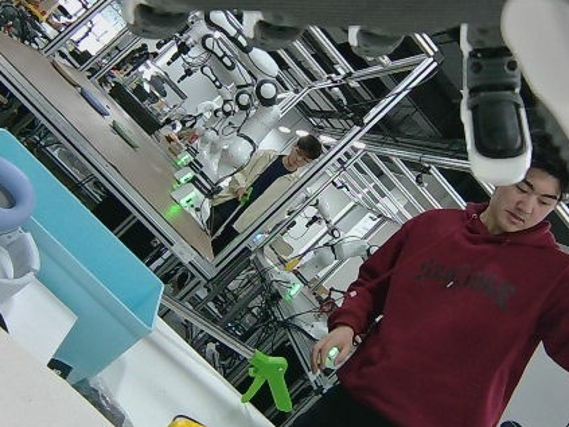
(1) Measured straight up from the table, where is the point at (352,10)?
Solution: about 25.8 centimeters
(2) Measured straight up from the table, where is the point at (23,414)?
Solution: about 0.0 centimeters
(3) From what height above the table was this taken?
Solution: about 22.9 centimeters
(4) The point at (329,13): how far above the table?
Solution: about 25.5 centimeters
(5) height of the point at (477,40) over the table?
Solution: about 30.9 centimeters
